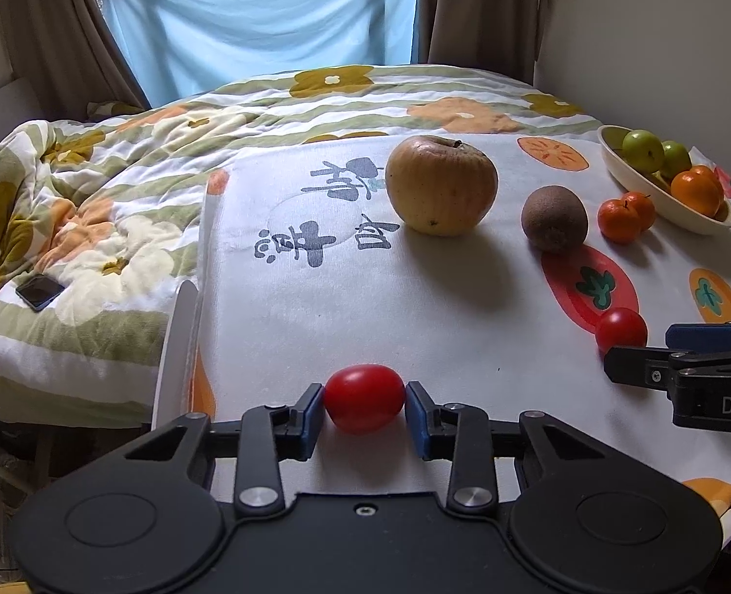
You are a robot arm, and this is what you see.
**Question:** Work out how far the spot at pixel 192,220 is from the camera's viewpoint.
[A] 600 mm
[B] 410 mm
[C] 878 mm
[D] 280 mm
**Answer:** A

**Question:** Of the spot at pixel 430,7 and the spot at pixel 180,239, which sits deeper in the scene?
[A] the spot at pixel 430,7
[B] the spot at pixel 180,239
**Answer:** A

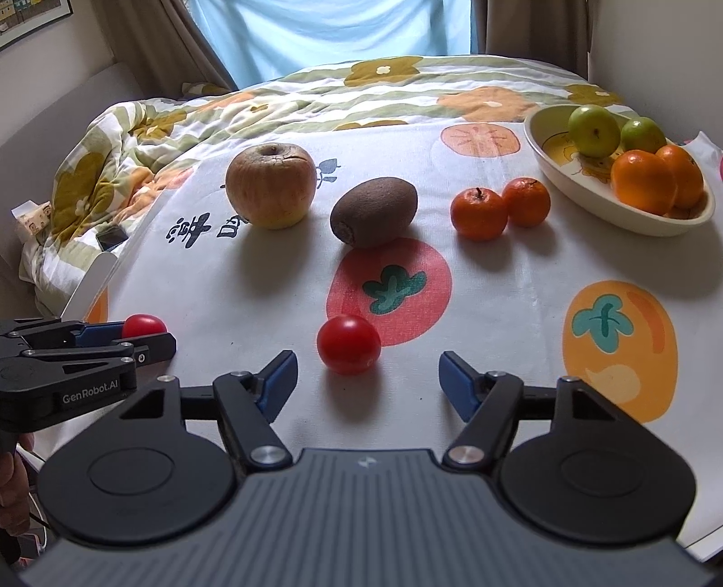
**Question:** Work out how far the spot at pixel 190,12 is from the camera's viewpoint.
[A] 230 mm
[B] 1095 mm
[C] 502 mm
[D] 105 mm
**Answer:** B

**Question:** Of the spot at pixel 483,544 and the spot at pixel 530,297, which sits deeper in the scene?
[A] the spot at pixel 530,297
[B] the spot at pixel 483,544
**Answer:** A

